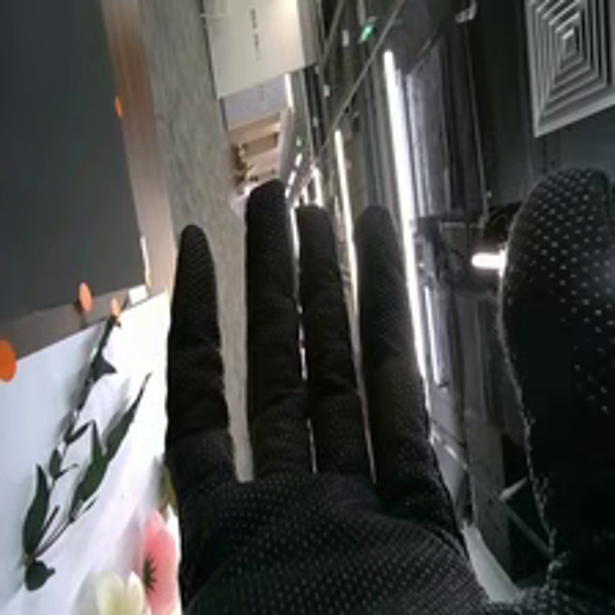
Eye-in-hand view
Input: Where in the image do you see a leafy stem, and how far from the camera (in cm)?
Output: (37, 512), 18.1 centimetres
